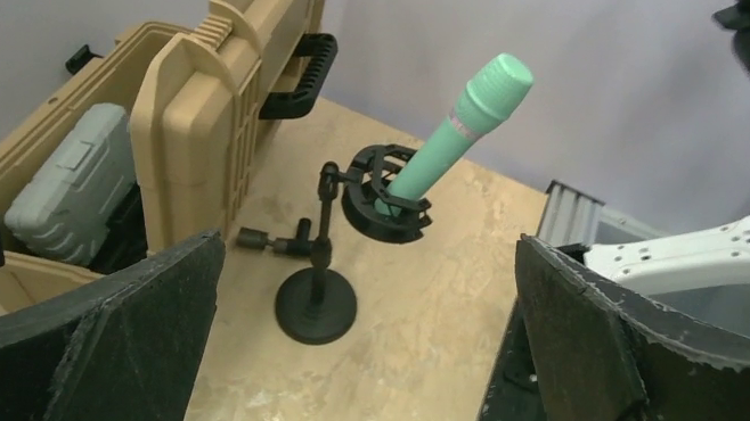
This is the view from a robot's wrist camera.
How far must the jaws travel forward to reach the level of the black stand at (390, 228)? 0.174 meters in the pointing direction.
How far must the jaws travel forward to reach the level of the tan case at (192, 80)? 0.190 meters in the pointing direction.
